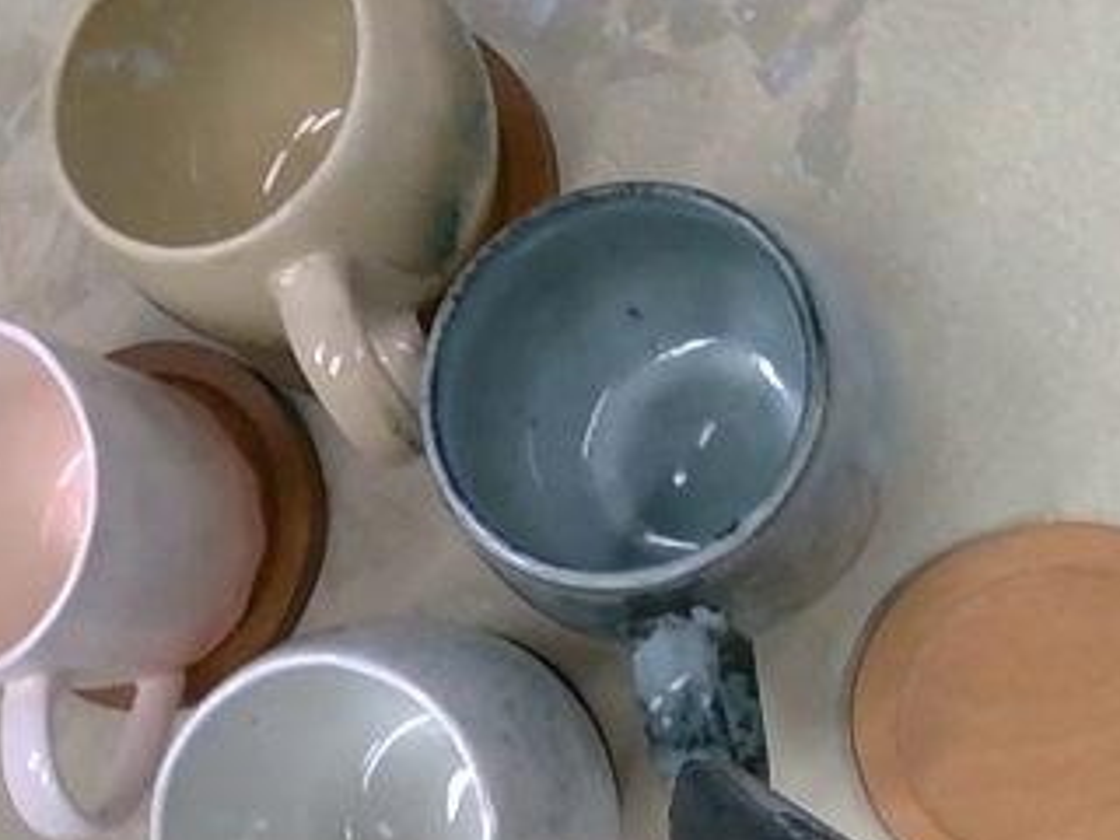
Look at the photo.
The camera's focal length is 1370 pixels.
Work out how far the slate blue-grey mug seen at <656, 393> is from the camera's viewpoint. In centimetres, please. Just the number. 33.3
To pick up the slate blue-grey mug seen at <656, 393>, how wide is it across? In centimetres, please. Just the number. 8.4
